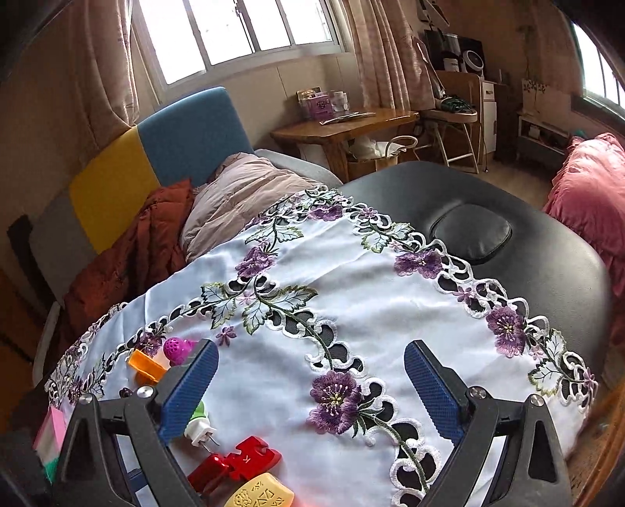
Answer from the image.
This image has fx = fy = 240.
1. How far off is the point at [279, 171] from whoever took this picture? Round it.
about 22 inches
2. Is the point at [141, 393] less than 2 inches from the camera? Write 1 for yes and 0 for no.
0
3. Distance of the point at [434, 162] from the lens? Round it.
about 54 inches
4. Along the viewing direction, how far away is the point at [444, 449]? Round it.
about 5 inches
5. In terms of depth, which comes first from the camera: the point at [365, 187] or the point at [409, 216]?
the point at [409, 216]
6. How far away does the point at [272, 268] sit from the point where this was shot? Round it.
about 13 inches
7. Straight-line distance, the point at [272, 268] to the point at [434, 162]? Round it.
about 62 inches
